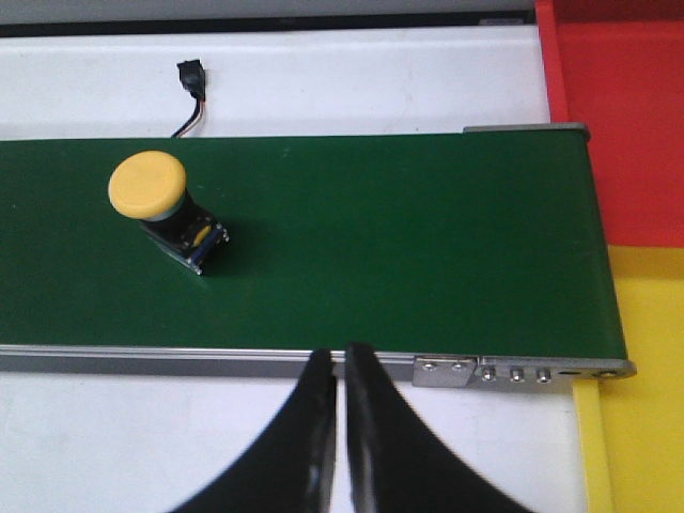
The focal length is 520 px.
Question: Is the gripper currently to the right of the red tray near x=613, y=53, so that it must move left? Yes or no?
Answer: No

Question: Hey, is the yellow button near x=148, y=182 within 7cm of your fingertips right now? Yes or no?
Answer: No

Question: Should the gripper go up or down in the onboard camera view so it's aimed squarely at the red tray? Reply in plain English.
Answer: In image space, the end effector points at the red tray after moving up.

